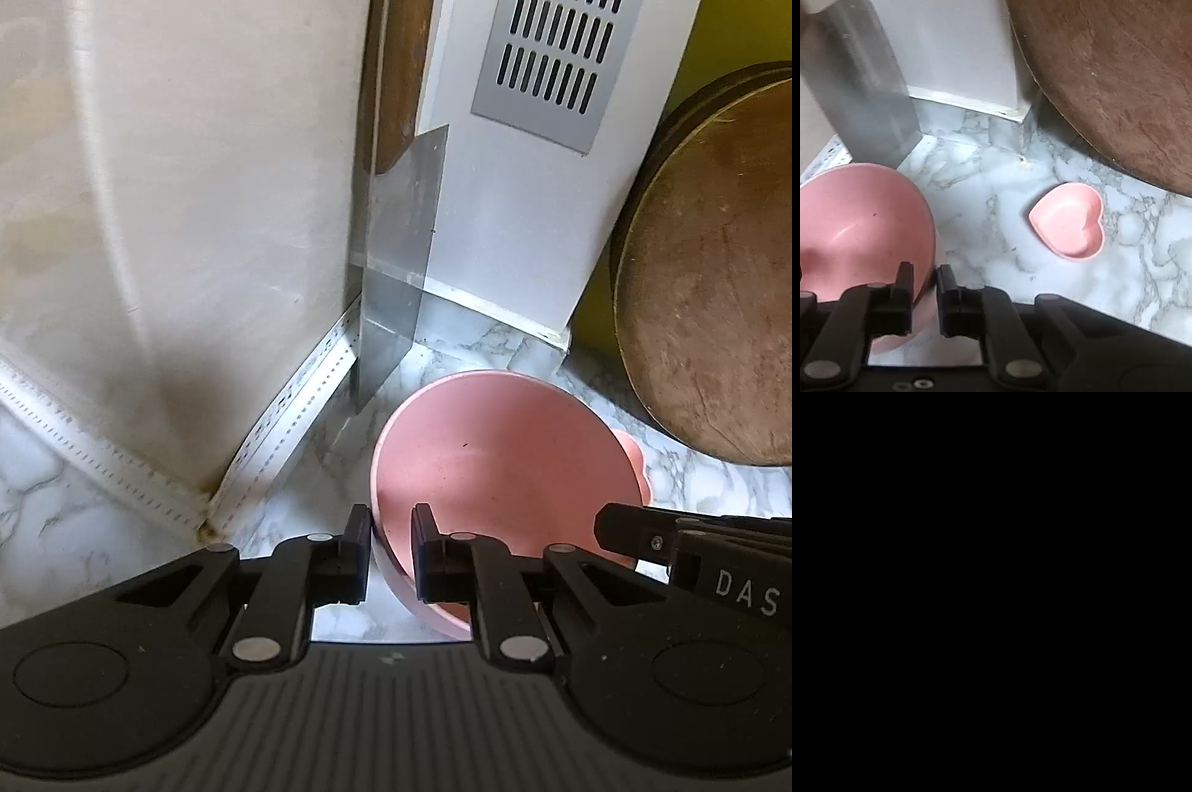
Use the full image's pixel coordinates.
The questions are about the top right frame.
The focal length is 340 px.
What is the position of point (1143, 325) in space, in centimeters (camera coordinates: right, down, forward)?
(13.2, 10.9, 26.2)

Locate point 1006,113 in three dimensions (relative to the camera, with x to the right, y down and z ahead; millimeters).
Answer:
(12, -80, 328)

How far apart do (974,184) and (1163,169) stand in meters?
0.194

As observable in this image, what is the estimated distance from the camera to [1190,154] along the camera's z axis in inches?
10.92

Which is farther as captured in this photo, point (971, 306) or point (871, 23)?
point (871, 23)

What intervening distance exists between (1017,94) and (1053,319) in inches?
10.37

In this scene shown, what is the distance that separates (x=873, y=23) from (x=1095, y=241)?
277 mm

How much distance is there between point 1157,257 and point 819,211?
0.938ft

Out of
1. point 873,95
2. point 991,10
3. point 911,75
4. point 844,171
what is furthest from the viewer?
point 911,75

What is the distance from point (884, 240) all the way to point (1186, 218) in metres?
0.290

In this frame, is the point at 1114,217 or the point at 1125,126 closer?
the point at 1125,126

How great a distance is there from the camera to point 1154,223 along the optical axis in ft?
1.032

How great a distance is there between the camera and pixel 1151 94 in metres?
0.242

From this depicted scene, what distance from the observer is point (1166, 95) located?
237mm

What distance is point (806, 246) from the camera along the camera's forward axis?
18.2cm

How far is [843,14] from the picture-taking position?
233mm

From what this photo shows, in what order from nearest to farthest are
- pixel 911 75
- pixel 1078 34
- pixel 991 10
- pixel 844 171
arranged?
pixel 844 171, pixel 1078 34, pixel 991 10, pixel 911 75

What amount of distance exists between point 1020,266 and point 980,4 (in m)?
0.223

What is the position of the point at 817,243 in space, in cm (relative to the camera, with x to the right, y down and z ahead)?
(-10.8, 3.0, 18.8)

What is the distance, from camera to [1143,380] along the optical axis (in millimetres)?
55

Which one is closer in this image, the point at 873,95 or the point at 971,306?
the point at 971,306

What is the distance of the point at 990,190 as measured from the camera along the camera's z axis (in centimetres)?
34.7

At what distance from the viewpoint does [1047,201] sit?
1.027ft
